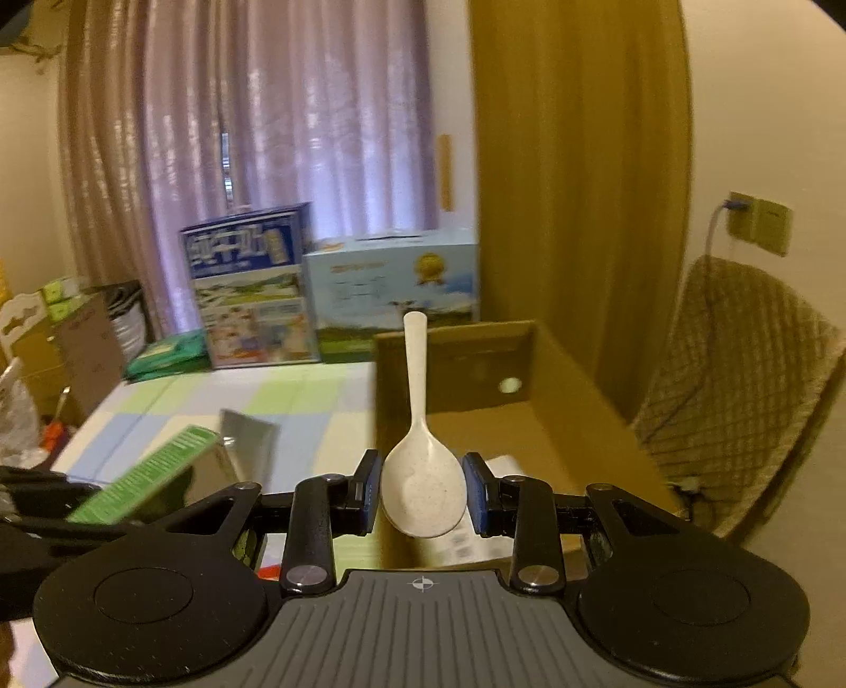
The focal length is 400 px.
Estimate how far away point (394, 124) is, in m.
1.283
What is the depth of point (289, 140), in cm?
132.3
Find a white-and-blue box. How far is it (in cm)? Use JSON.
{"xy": [245, 261], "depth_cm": 60.2}
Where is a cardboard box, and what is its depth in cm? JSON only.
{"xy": [365, 282], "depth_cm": 62.9}
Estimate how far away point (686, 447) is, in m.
0.687
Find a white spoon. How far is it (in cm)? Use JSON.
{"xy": [424, 488], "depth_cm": 13.4}
